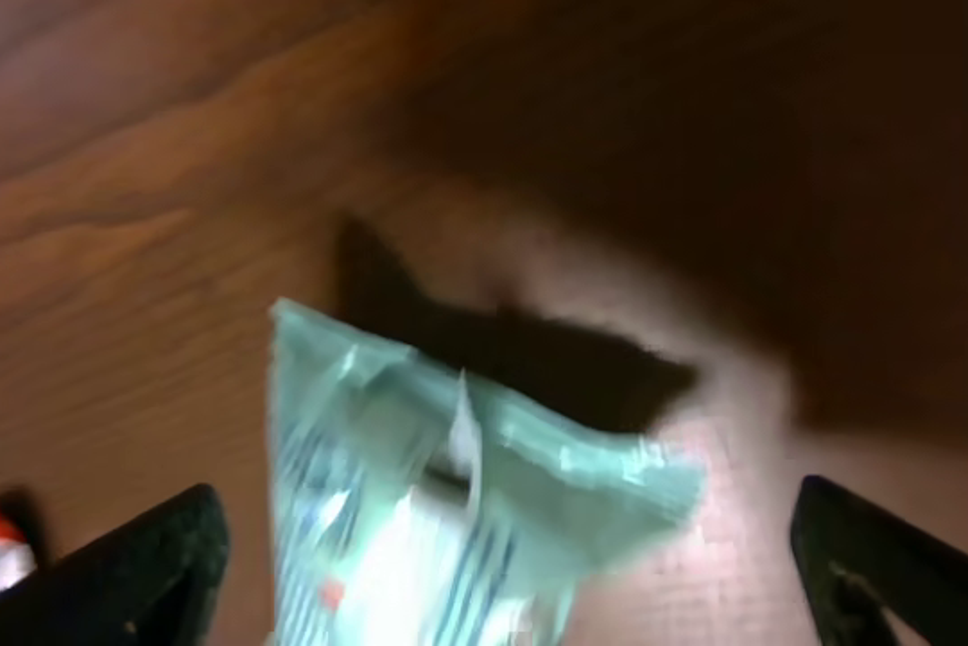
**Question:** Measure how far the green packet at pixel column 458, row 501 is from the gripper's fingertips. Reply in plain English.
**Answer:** Straight-line range from the fingertips to the green packet at pixel column 458, row 501: 11 mm.

